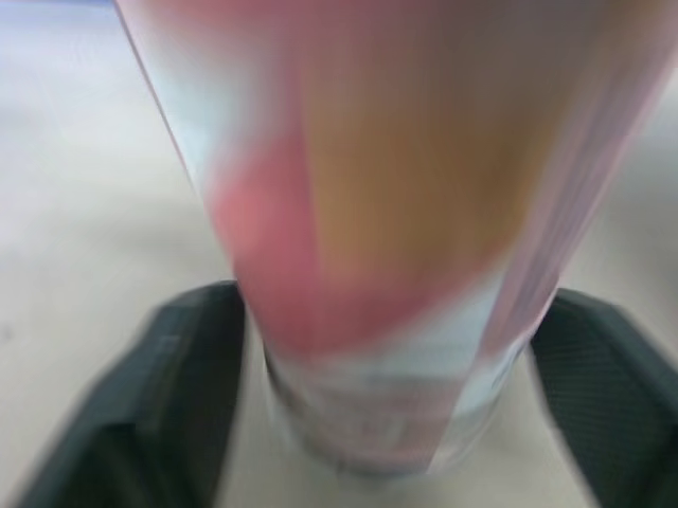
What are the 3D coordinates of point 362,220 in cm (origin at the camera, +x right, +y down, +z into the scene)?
(0.4, -0.6, 7.1)

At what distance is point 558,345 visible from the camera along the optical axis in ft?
0.252

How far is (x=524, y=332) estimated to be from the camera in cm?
7.2

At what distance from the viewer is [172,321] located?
6.8 cm

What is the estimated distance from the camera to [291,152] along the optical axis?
0.074 meters

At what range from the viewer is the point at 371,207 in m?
0.070

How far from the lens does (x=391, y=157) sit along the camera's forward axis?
0.068 m

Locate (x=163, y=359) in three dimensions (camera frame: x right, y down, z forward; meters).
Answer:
(-0.026, 0.015, 0.061)

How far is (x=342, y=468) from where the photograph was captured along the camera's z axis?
0.266ft

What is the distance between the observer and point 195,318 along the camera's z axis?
0.068m

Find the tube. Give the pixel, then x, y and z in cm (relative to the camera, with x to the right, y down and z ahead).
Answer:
[371,212], at (0.5, -0.7, 7.0)
